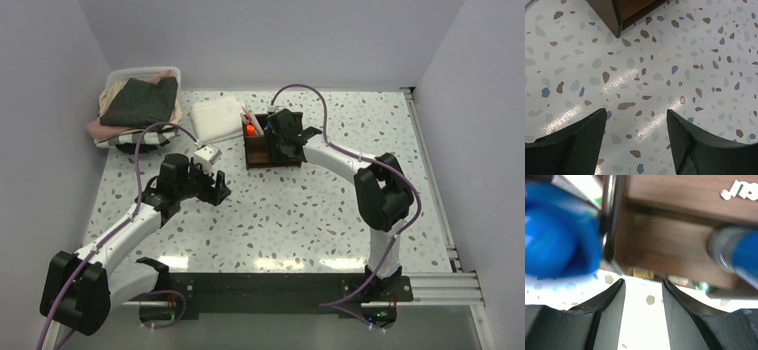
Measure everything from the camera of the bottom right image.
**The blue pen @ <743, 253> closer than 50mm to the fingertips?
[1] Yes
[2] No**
2

